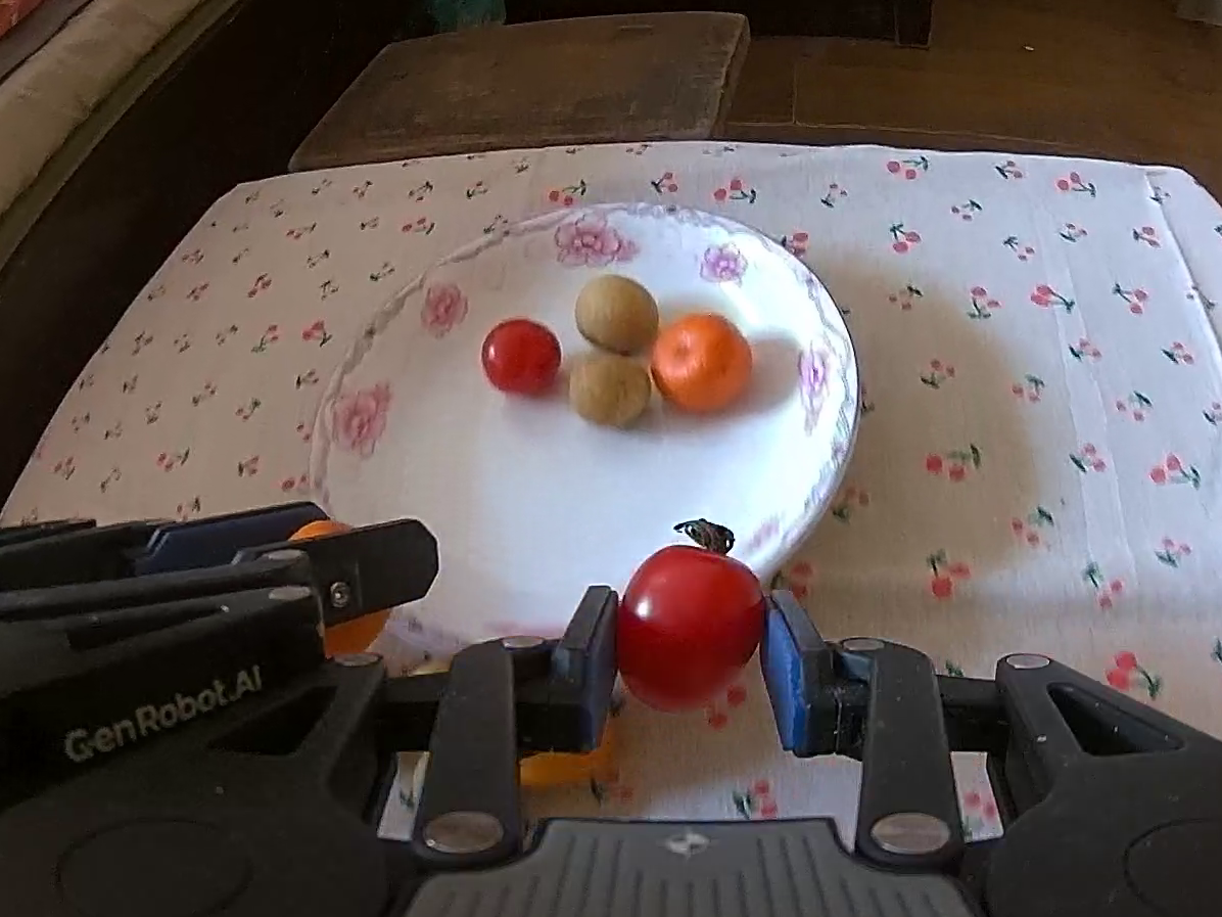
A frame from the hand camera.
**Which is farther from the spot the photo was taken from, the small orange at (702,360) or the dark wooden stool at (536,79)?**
The dark wooden stool, I'd say.

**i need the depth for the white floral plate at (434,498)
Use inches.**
Around 10.1 inches.

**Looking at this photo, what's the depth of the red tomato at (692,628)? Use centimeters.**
The depth is 13.2 centimeters.

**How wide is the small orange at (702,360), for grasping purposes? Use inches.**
The small orange at (702,360): about 1.3 inches.

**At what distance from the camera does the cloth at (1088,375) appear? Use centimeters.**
Maybe 25.4 centimeters.

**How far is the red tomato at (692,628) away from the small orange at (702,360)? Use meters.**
They're about 0.131 meters apart.

